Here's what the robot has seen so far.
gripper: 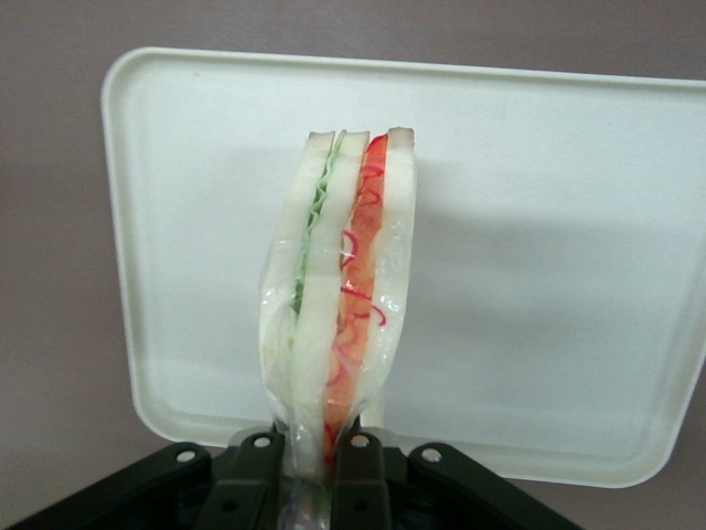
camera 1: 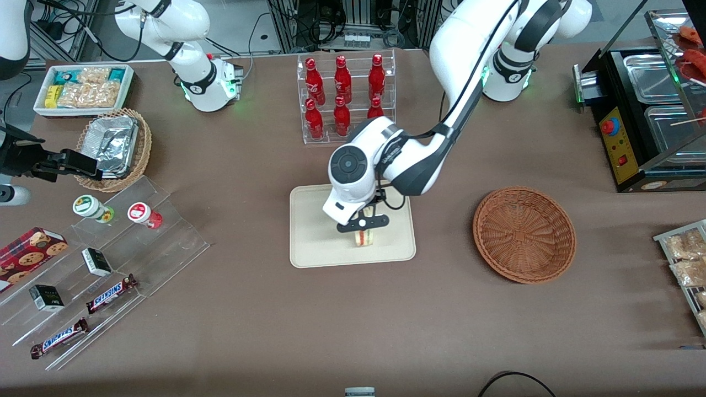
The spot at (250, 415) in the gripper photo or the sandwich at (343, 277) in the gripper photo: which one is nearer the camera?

the sandwich at (343, 277) in the gripper photo

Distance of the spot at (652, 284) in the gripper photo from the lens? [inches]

10.3 inches

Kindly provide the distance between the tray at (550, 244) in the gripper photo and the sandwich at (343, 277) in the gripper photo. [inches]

7.1 inches

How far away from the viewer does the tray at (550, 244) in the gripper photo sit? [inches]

10.3 inches

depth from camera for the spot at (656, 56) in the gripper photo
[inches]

8.9 inches

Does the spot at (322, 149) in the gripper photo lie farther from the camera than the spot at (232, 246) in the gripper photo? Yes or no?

no

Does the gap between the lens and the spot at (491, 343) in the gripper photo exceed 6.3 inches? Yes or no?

yes

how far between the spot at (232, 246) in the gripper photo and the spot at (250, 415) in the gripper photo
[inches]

5.1 inches

